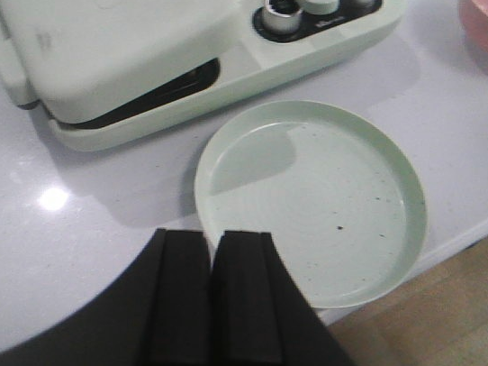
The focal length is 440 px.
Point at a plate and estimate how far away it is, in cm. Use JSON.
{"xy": [304, 172], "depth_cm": 38.3}
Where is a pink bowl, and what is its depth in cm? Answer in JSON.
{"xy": [482, 31], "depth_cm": 41.1}
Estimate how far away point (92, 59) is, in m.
0.307
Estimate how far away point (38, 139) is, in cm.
39.9
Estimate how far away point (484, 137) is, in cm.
41.3
